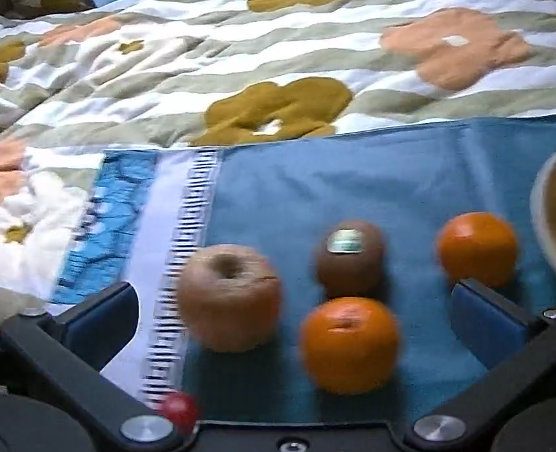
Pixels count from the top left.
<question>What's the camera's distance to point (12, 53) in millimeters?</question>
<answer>1152 millimetres</answer>
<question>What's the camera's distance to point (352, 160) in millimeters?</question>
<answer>452 millimetres</answer>
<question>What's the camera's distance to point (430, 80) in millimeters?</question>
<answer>834 millimetres</answer>
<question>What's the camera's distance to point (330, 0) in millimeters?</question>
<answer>1093 millimetres</answer>
